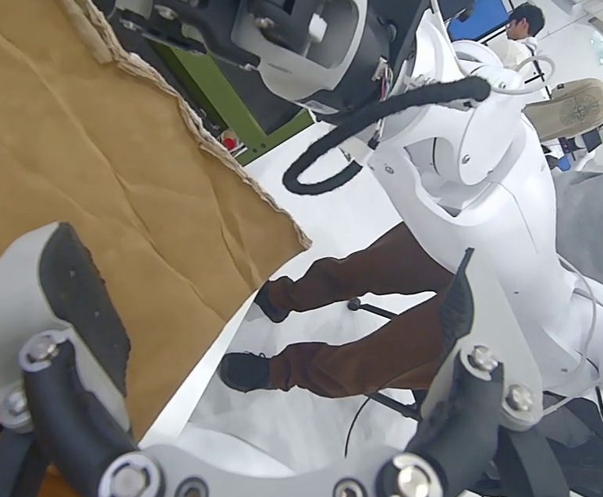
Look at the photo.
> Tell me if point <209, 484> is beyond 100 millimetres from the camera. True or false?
false
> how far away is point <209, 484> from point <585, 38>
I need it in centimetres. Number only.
664.9
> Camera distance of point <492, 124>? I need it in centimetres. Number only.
24.3
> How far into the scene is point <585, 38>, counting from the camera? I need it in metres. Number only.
4.789
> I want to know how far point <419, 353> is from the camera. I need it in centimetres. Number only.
79.5
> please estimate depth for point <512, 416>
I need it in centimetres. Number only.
8.1
